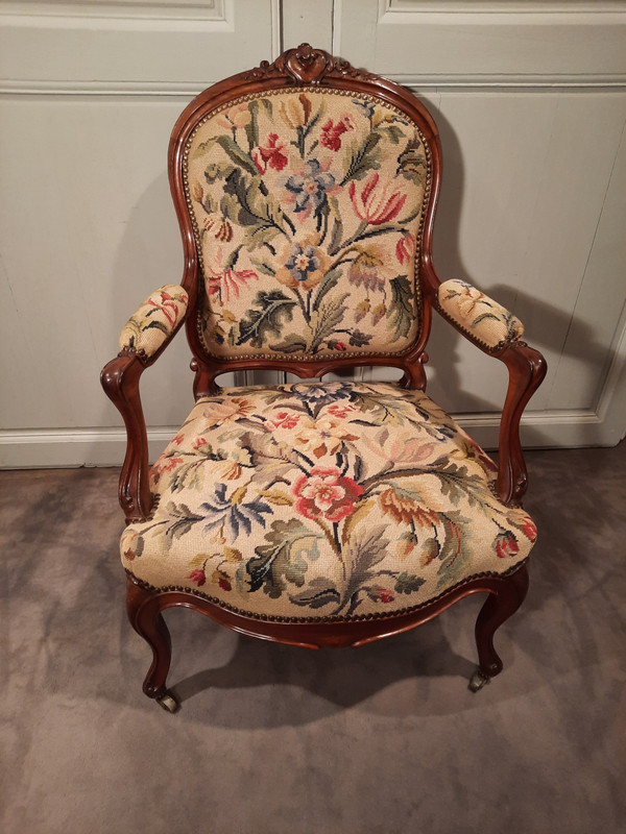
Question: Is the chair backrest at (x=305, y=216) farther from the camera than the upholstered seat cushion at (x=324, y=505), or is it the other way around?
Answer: The chair backrest

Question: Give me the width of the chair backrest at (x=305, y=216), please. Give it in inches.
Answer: 17.9 in

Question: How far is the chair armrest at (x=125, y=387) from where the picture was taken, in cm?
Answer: 99.1 cm

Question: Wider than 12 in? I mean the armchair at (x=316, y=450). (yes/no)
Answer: Yes

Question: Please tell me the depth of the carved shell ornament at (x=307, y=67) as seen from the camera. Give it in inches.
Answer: 46.5 in

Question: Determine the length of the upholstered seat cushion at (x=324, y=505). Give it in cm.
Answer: 58.5 cm

